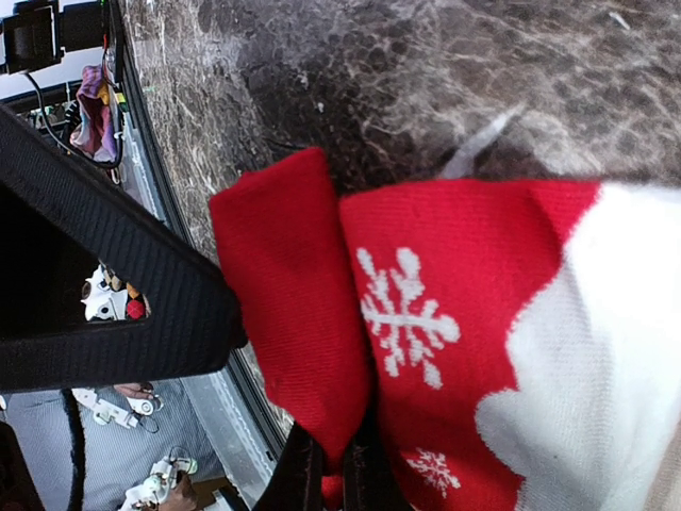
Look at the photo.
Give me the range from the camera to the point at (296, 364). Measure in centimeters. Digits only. 7.2
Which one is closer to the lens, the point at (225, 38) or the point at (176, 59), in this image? point at (225, 38)
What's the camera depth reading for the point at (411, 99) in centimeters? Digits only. 5.7
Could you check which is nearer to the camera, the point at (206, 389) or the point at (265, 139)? point at (265, 139)
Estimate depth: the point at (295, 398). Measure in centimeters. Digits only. 7.3
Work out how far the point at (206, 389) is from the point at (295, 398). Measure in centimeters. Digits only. 30.2
